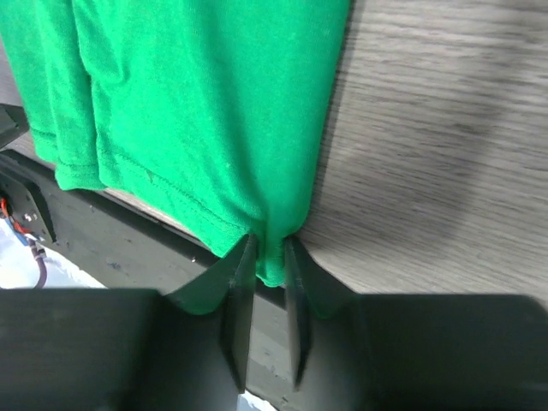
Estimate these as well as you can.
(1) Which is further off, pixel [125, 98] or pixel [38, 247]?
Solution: pixel [38, 247]
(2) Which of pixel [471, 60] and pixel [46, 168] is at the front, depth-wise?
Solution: pixel [471, 60]
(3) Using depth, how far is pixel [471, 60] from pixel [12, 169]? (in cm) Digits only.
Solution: 37.0
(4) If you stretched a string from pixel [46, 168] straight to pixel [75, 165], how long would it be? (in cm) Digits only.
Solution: 12.2
